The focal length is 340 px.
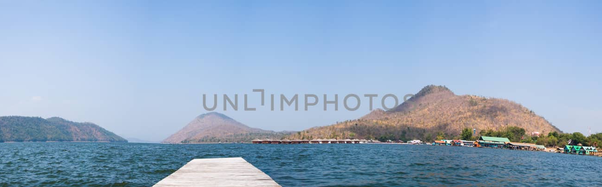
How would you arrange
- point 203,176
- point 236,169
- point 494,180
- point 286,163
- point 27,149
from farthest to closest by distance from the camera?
point 27,149
point 286,163
point 494,180
point 236,169
point 203,176

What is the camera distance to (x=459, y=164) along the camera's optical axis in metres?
39.6

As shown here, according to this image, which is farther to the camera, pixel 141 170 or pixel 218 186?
pixel 141 170

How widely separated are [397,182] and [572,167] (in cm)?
3791

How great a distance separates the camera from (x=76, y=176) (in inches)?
898

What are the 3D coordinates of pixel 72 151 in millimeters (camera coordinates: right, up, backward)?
(-38794, -9974, -58259)

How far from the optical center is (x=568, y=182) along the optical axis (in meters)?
25.2

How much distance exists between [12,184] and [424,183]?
24012 mm

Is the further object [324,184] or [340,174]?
[340,174]

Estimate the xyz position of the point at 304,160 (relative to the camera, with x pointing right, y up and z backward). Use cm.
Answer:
(48, -830, -4181)

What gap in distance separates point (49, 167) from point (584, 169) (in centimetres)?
5782

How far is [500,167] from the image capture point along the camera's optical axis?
36901mm

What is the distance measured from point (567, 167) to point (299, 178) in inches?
1656

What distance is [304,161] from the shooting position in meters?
39.3

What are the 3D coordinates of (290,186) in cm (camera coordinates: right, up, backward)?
(-59, -524, -1893)

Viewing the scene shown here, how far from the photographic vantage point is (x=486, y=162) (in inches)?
1773

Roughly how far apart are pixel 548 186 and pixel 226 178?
21.5 m

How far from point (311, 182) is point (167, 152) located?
45.6 meters

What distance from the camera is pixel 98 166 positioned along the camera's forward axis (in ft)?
98.0

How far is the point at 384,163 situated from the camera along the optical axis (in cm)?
3731

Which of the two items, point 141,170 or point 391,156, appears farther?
point 391,156

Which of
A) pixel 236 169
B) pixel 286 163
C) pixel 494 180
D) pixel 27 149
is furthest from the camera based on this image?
pixel 27 149

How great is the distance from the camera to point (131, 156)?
46.4 metres
